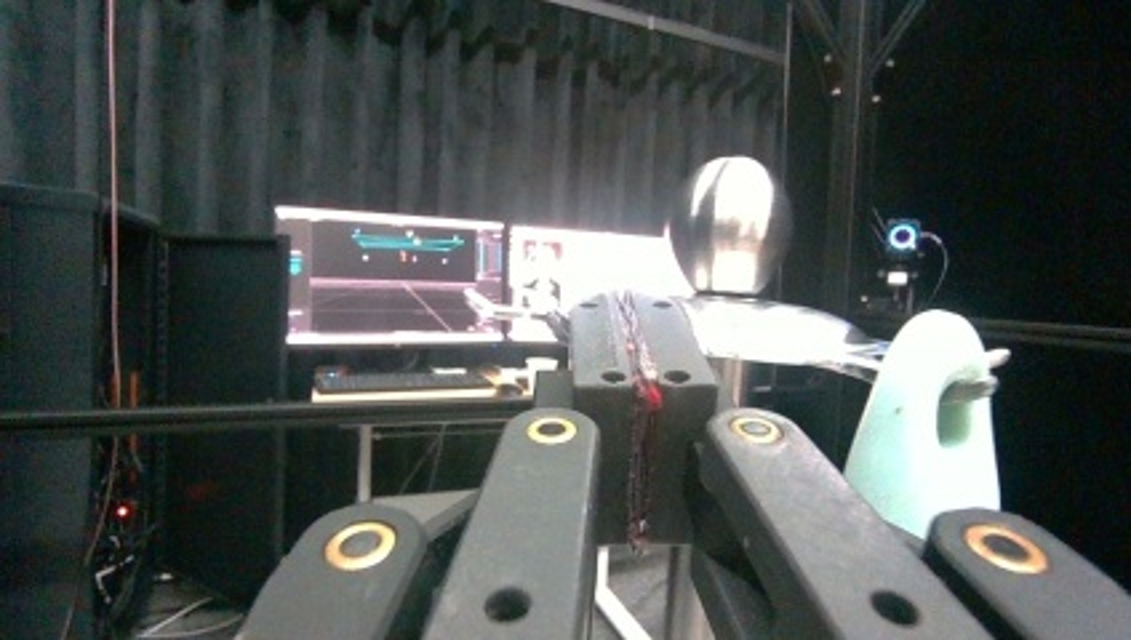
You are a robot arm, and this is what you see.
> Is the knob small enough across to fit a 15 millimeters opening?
no
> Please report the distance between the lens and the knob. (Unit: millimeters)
approx. 143 millimeters
